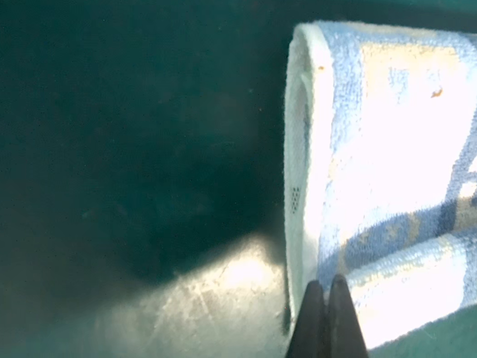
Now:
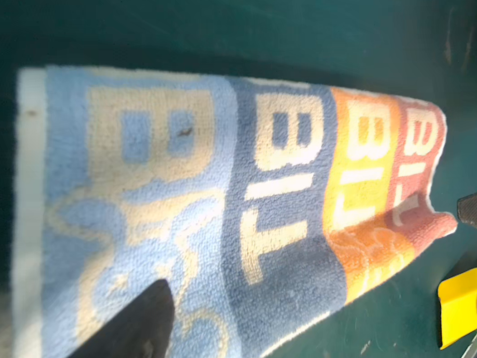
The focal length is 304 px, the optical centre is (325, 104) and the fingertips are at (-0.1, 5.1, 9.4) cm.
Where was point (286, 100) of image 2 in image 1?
out of view
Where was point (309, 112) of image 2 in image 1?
out of view
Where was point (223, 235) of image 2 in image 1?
[443, 205]
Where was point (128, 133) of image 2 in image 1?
[394, 92]
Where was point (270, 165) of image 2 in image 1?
out of view
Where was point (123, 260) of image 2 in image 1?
[369, 217]
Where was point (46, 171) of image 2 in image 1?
[333, 125]
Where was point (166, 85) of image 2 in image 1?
[417, 41]
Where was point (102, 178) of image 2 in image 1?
[371, 136]
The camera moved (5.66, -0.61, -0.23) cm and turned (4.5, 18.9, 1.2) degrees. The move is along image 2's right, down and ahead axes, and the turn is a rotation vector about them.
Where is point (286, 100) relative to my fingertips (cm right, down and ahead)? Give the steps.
Match in image 1: out of view, so can't triangulate
Estimated depth ≈ 14.7 cm
Right of the camera = (x − centre x) × depth / focal length = (286 − 325) × 14.7 / 304 = -1.9 cm
Down from the camera = (y − centre y) × depth / focal length = (100 − 104) × 14.7 / 304 = -0.2 cm
Offset = (right, down, depth) − fingertips = (-1.9, -0.2, 14.7) − (-0.1, 5.1, 9.4) = (-1.8, -5.3, 5.3) cm
Between the fingers? no
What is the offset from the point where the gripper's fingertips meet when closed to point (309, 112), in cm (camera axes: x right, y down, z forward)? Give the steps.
Match in image 1: out of view, so can't triangulate
Estimated depth ≈ 15.6 cm
Right of the camera = (x − centre x) × depth / focal length = (309 − 325) × 15.6 / 304 = -0.8 cm
Down from the camera = (y − centre y) × depth / focal length = (112 − 104) × 15.6 / 304 = 0.4 cm
Offset = (right, down, depth) − fingertips = (-0.8, 0.4, 15.6) − (-0.1, 5.1, 9.4) = (-0.7, -4.7, 6.2) cm
Between the fingers? no
